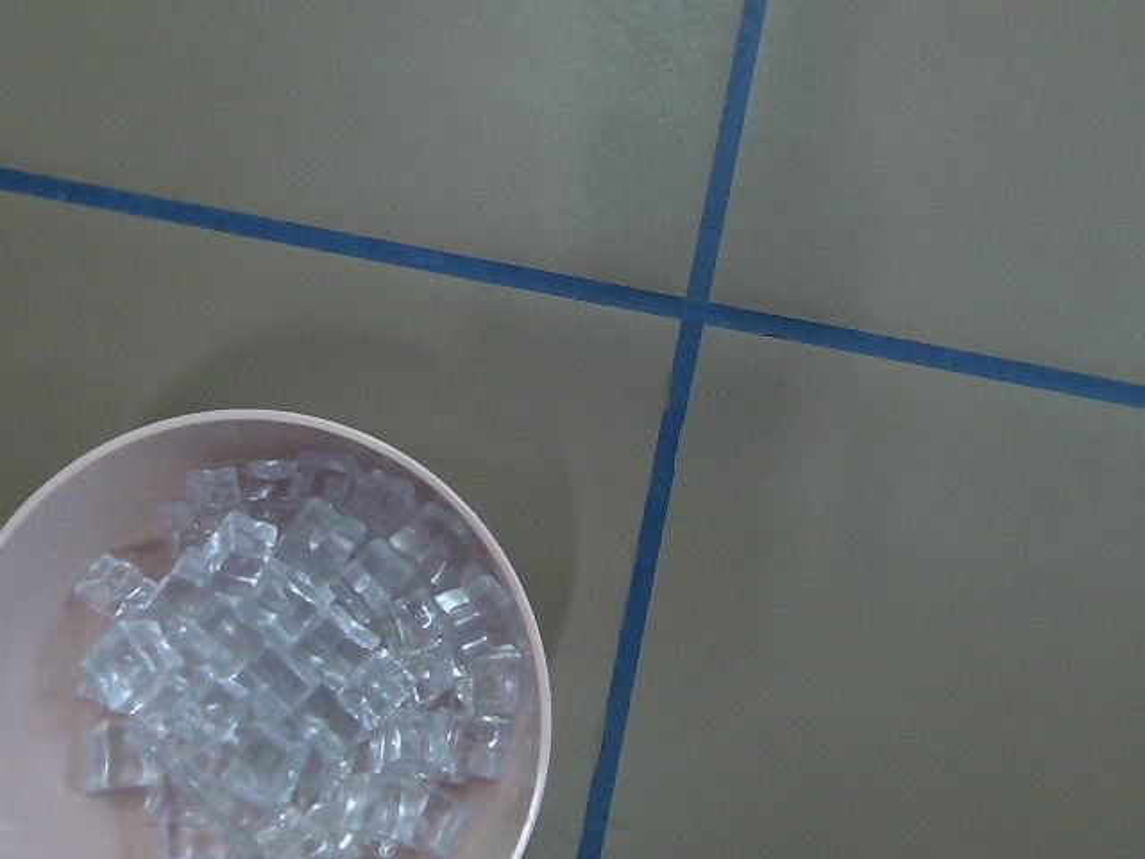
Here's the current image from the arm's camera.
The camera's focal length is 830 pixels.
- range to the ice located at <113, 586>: 32 centimeters.
